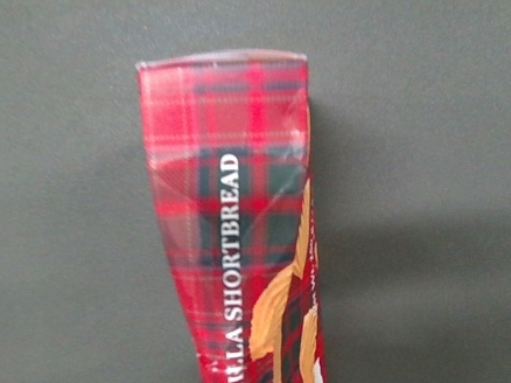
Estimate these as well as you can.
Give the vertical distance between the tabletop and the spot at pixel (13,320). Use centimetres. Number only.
0.0
